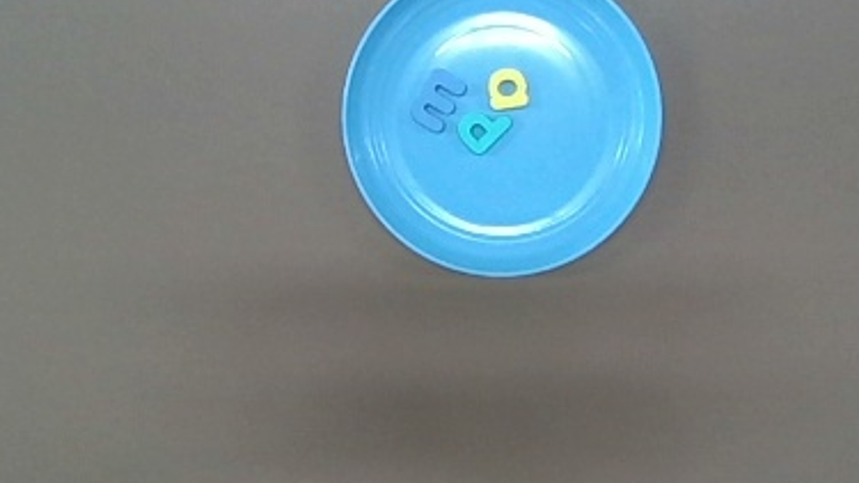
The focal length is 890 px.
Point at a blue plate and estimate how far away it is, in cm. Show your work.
Position in the image: (505, 108)
Endpoints: (344, 116), (660, 116)
Size in pixels = 660 − 344 = 316 px
Physical size ≈ 19.5 cm
Depth = focal length × physical size ÷ size in pixels = 890 × 19.5 ÷ 316 = 54.9 cm
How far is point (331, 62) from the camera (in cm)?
56.8
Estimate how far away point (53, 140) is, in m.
0.58
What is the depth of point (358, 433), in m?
0.61
